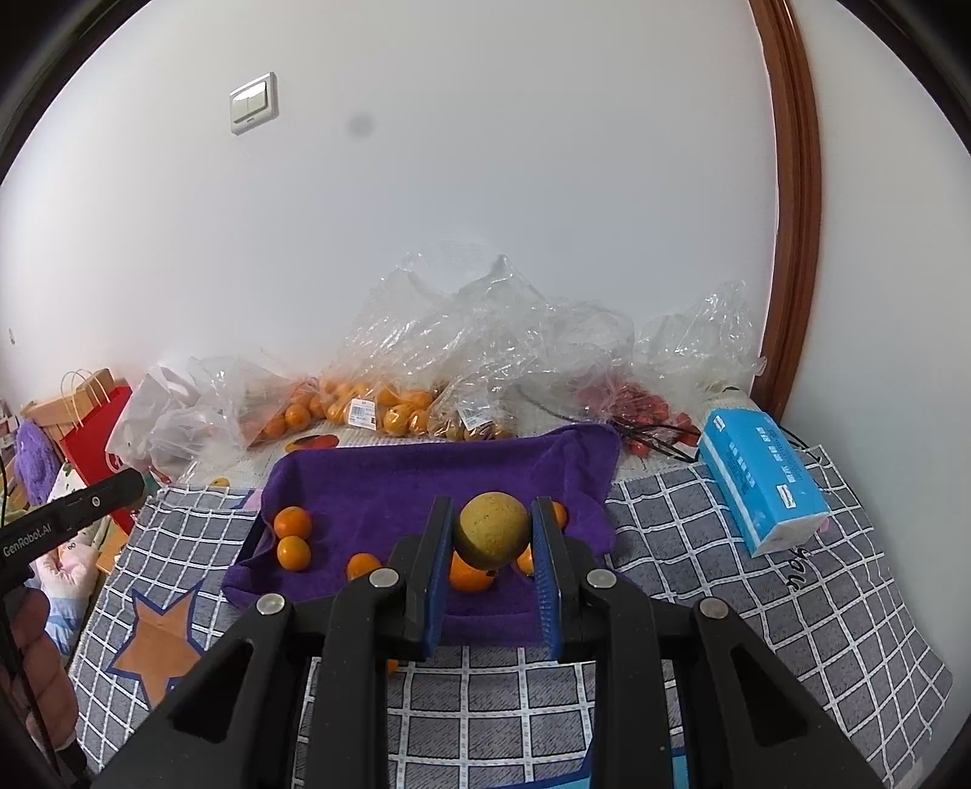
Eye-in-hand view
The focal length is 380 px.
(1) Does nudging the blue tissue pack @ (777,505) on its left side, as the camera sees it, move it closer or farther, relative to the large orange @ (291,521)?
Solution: farther
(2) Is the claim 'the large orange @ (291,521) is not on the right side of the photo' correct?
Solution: yes
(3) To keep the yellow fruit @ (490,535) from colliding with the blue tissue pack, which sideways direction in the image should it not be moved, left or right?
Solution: right
